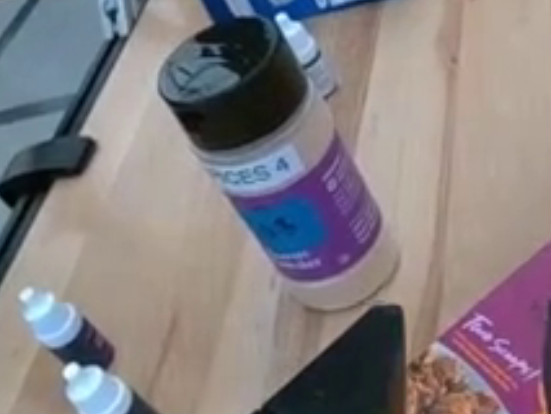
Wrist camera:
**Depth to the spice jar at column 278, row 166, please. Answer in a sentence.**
The spice jar at column 278, row 166 has a depth from the camera of 27.6 centimetres.

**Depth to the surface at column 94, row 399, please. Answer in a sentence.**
The surface at column 94, row 399 has a depth from the camera of 30.1 centimetres.

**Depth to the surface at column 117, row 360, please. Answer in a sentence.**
The surface at column 117, row 360 has a depth from the camera of 36.4 centimetres.

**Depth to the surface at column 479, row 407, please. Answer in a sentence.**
The surface at column 479, row 407 has a depth from the camera of 22.3 centimetres.

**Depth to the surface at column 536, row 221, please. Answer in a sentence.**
The surface at column 536, row 221 has a depth from the camera of 31.3 centimetres.

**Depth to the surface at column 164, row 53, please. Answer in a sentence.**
The surface at column 164, row 53 has a depth from the camera of 53.5 centimetres.

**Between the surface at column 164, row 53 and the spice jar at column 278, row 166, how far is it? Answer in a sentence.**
The direct distance between the spice jar at column 278, row 166 and the surface at column 164, row 53 works out to 28.0 centimetres.

